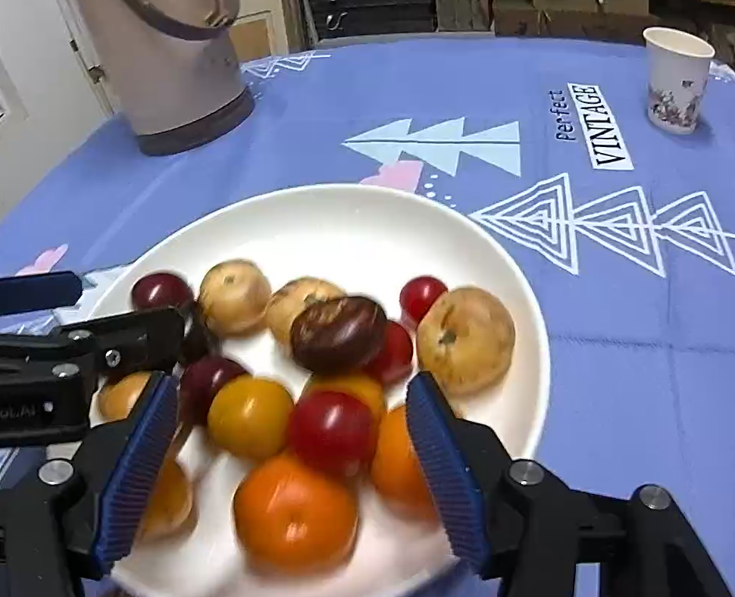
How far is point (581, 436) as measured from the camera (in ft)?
0.647

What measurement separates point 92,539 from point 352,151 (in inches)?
15.21

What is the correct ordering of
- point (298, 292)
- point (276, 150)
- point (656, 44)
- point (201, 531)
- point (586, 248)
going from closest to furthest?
1. point (201, 531)
2. point (298, 292)
3. point (586, 248)
4. point (656, 44)
5. point (276, 150)

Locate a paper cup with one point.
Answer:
(676,82)

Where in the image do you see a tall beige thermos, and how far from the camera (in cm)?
(153, 16), 35.2 cm

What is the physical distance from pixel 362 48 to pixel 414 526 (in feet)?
1.918

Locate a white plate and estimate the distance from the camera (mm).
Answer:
(350,207), 293 mm

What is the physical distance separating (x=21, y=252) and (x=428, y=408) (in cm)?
47.9

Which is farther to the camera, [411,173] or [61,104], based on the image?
[61,104]

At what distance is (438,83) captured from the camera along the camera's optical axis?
0.472 meters

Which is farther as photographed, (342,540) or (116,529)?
(342,540)

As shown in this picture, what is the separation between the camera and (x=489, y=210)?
1.034ft

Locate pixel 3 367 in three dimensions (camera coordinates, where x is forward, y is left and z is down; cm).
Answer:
(9.2, 9.2, 2.0)

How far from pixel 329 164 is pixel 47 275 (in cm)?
26.1

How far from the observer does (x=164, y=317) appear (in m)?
0.156

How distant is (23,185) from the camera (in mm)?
1127

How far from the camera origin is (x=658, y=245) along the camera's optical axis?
26.4 cm

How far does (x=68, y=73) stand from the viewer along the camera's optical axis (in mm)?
1173

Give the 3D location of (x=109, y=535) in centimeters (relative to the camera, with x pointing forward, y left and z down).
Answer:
(5.8, 3.9, 3.9)

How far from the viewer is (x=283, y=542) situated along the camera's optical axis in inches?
5.78
